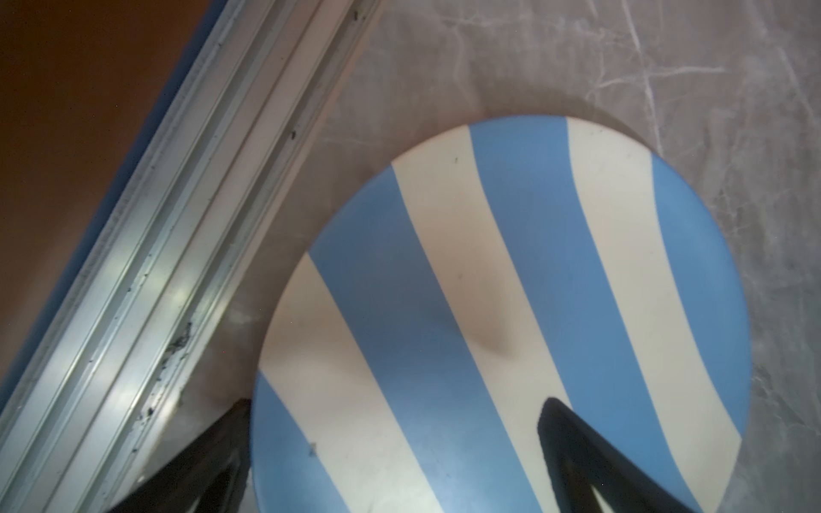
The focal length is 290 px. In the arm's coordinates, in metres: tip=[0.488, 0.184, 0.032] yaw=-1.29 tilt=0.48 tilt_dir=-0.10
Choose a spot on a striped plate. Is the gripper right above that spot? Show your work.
Striped plate: at (523, 269)
Where the gripper would land: (398, 404)
Error right in the image ~ 0.047 m
Error up in the image ~ 0.044 m
Image right, in the arm's axes = (cos(yaw), sin(yaw)) = (cos(-1.29), sin(-1.29)) = (0.277, -0.961)
Image up, in the arm's axes = (-sin(yaw), cos(yaw)) = (0.961, 0.277)
Move = error right * image right + error up * image up = 0.047 * (0.277, -0.961) + 0.044 * (0.961, 0.277) = (0.055, -0.033) m
New position = tip + move = (0.488, 0.184) + (0.055, -0.033) = (0.543, 0.151) m
Length of the move = sqrt(0.055**2 + (-0.033)**2) = 0.064 m
Lined up (within 0.02 m)? 0.064 >= 0.02, so no
